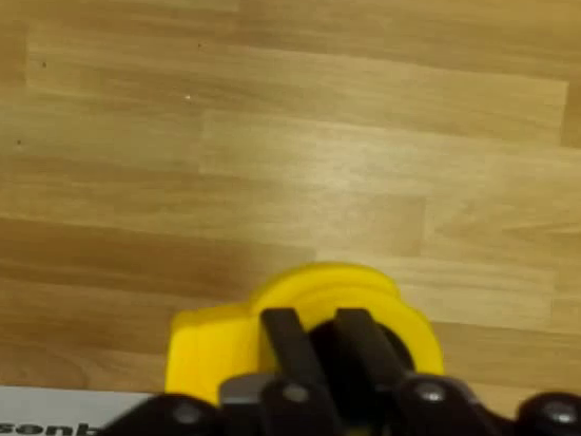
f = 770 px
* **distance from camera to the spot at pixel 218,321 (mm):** 172
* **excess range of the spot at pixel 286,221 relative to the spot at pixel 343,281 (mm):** 148
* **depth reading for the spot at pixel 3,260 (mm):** 308
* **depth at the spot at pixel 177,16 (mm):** 314
